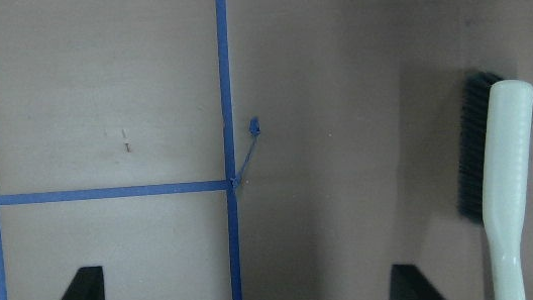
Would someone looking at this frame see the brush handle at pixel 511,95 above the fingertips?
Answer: Yes.
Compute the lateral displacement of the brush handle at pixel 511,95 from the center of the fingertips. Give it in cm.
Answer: 24.8 cm right.
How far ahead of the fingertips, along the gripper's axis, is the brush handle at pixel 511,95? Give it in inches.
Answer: Approx. 10.3 in.
